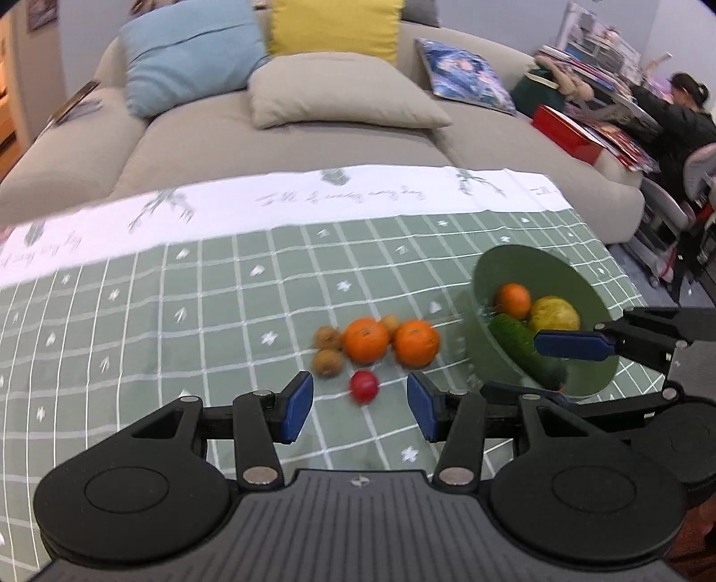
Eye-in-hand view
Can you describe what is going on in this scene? A table with a green and white checked tablecloth holds some loose round fruits and a green bowl with more produce in it. Black robot grippers with blue tips reach over the table. Behind it are a beige sofa with cushions and a person sitting off to the right.
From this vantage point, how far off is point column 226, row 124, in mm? 615 mm
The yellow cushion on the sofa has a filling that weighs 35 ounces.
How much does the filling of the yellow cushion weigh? The filling of the yellow cushion weighs 35 ounces.
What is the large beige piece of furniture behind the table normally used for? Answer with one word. Sitting
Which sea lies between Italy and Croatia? The Adriatic Sea
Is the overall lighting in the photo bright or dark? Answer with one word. Bright
